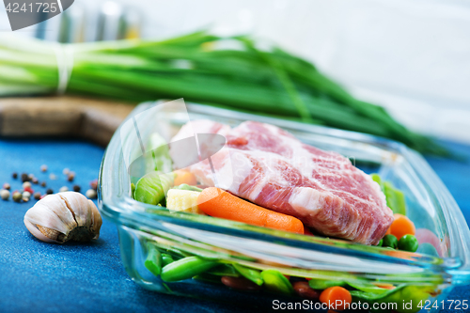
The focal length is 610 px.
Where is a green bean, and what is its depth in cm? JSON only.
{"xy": [186, 268], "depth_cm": 29.6}
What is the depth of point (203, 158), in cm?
36.6
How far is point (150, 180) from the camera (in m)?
0.34
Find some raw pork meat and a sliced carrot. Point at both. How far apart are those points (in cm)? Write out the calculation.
Raw pork meat: pixel (292, 180), depth ≈ 34.0 cm
Sliced carrot: pixel (244, 211), depth ≈ 32.3 cm
Offset across the image ≈ 3.1 cm
Depth offset = 34.0 − 32.3 = 1.7 cm
Distance = √(offset across the image² + depth offset²) = √(3.1² + 1.7²) = 3.5 cm
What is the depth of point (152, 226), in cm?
28.5
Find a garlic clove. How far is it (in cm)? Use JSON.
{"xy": [64, 218], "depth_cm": 33.8}
